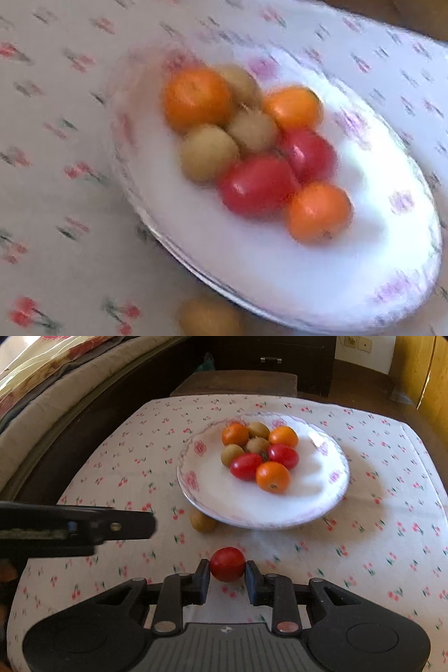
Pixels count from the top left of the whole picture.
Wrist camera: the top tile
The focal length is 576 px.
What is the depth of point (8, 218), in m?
0.236
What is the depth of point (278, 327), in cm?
25.4
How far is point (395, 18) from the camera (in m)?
1.086
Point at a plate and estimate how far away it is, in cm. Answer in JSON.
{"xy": [314, 277], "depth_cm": 26.8}
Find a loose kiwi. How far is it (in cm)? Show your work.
Position in the image: (212, 326)
Endpoints: (179, 328), (244, 328)
Apparent size = 244 − 179 = 65 px
Physical size ≈ 2.6 cm
Distance from the camera = focal length × physical size ÷ apparent size = 576 × 2.6 ÷ 65 = 23.0 cm
